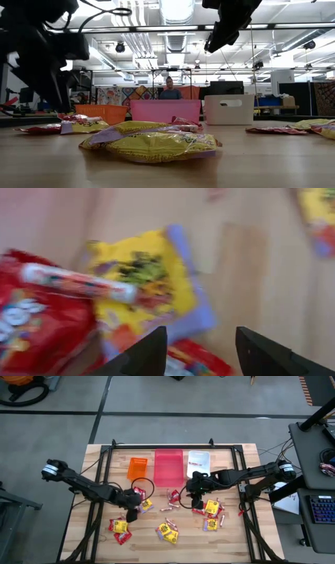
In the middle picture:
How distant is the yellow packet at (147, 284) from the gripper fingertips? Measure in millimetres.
about 51 millimetres

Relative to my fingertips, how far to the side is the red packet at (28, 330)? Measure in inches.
left: 3.7 inches

